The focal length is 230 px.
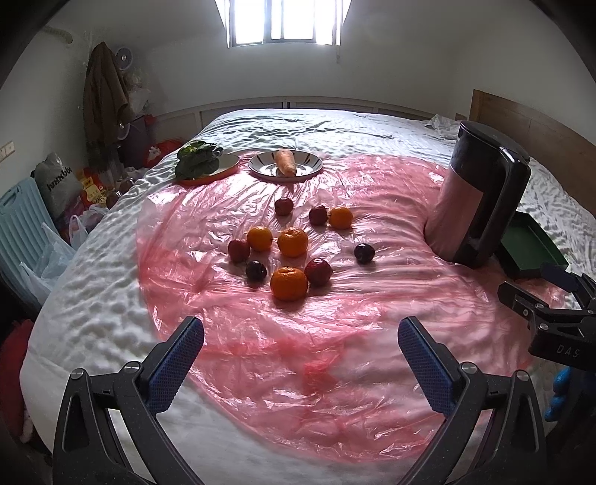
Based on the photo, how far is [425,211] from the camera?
43.7cm

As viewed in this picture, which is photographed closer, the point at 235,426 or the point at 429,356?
the point at 429,356

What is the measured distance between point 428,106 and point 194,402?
2.577 meters

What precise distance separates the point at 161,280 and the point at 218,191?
0.232m

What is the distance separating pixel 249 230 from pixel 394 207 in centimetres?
28.5

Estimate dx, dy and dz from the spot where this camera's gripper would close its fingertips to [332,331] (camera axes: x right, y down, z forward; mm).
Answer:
(34, 47, 92)

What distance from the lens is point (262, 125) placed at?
917 millimetres

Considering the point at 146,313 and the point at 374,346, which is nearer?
the point at 374,346

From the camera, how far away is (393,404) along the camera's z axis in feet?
0.520

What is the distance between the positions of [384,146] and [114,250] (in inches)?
33.87

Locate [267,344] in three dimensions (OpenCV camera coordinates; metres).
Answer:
(-0.032, 0.092, 0.213)

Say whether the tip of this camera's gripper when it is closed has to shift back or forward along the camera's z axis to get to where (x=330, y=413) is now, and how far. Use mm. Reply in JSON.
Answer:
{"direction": "forward", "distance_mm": 27}

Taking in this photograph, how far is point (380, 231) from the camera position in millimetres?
365

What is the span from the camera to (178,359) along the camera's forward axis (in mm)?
78

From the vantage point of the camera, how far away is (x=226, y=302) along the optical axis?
25.7cm

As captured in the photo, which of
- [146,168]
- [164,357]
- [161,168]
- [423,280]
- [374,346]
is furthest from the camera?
[146,168]

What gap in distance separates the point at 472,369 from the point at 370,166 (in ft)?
1.914

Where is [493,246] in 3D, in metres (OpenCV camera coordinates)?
(0.266, -0.008, 0.229)

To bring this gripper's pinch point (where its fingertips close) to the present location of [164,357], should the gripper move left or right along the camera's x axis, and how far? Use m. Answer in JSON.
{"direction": "left", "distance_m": 0.052}

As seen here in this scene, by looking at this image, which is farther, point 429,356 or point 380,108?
point 380,108

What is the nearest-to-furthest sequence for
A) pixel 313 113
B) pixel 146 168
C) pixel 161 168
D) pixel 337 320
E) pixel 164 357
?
1. pixel 164 357
2. pixel 337 320
3. pixel 161 168
4. pixel 313 113
5. pixel 146 168

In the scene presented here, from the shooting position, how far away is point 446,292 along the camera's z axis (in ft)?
0.872

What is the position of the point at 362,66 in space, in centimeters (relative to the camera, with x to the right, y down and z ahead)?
(55.1, -161.6, 146.4)

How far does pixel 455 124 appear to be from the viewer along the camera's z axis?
107.7cm

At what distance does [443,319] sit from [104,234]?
2.004ft

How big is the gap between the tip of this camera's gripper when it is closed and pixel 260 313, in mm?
127

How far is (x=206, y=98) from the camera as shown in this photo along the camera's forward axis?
1.614m
